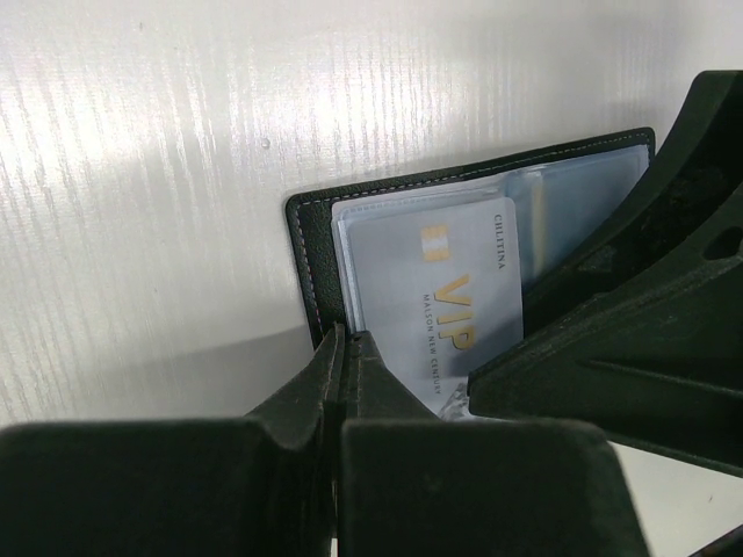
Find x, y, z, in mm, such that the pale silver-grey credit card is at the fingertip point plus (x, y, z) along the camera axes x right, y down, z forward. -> (26, -17, 1)
